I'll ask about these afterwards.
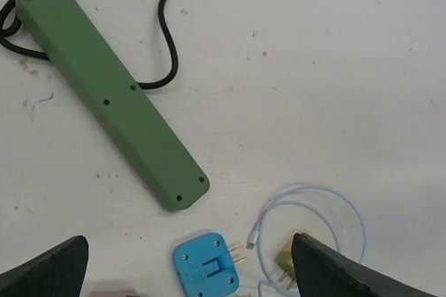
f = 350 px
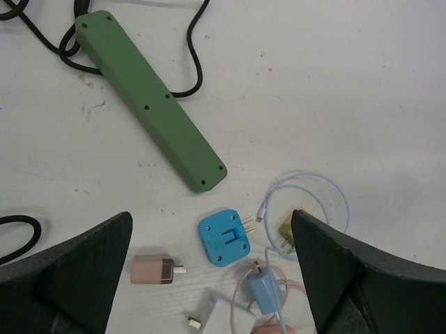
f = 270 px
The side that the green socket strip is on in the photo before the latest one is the left.
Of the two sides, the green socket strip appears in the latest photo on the left.
